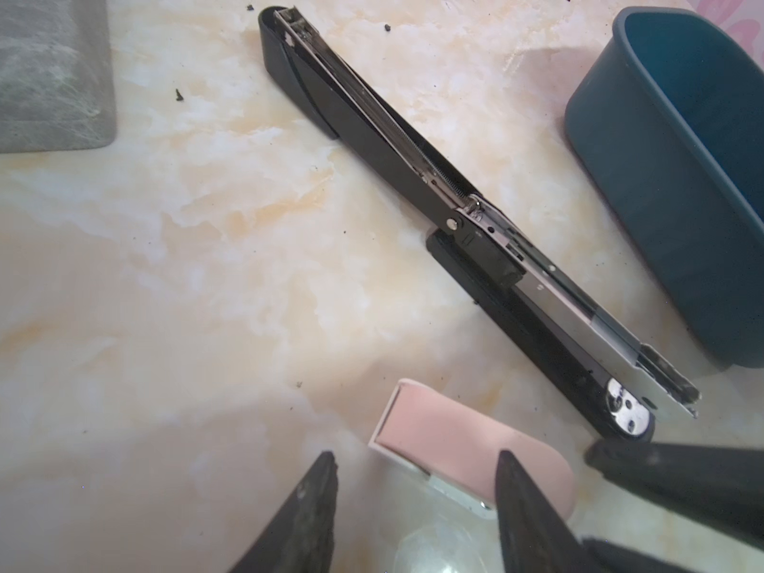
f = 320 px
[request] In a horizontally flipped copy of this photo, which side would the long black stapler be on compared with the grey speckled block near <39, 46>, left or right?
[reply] Left
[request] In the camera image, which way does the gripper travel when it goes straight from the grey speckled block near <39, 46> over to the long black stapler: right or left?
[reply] Right
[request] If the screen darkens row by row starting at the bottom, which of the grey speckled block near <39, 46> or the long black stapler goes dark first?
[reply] The long black stapler
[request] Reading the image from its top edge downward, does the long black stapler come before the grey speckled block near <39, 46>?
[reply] No
